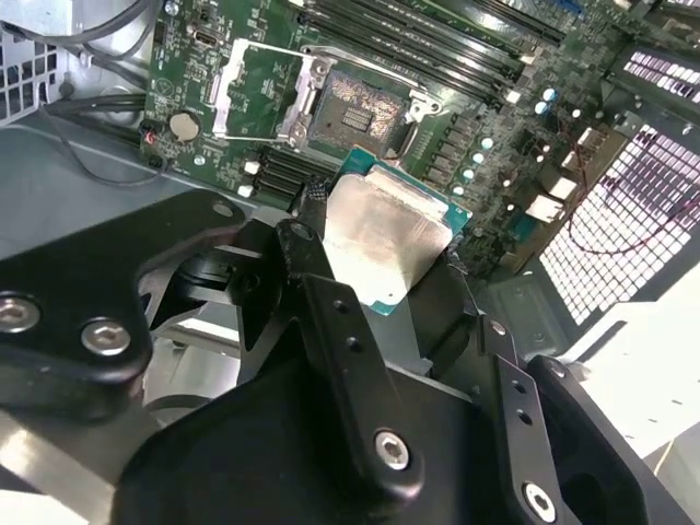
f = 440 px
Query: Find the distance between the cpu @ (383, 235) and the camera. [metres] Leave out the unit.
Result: 0.145
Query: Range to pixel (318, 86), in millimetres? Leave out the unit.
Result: 293
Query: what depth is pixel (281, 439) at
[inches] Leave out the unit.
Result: 2.5
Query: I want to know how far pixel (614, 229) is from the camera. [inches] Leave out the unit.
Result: 10.4
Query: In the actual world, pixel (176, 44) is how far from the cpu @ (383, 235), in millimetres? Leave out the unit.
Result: 229
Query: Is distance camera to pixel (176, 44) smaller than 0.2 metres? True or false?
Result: false
